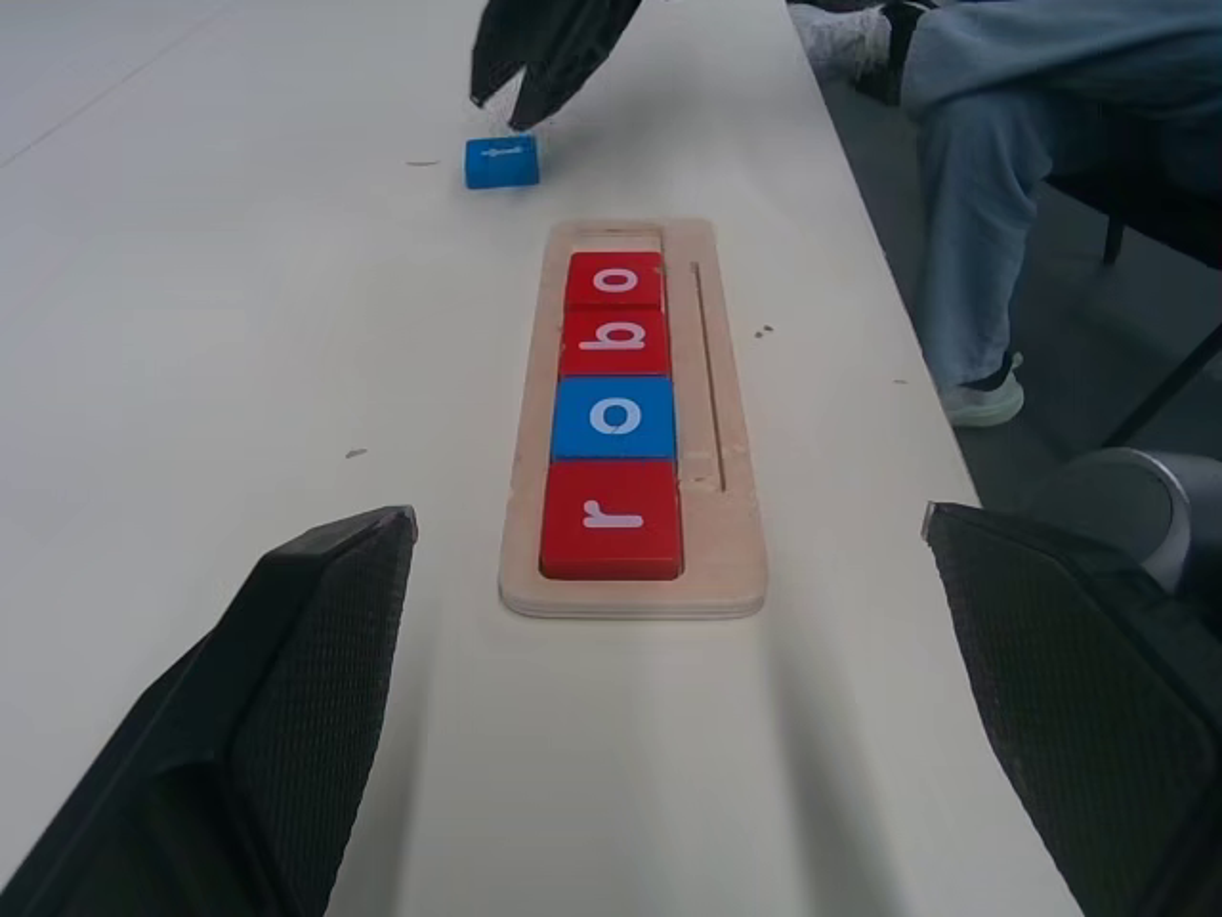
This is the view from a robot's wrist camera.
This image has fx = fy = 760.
Which one's nearer, the separate blue tile or the pale wooden tray? pale wooden tray
What's the separate blue tile's width? In mm, please. 32
What distance is there between the pale wooden tray and the separate blue tile? In mm, please. 212
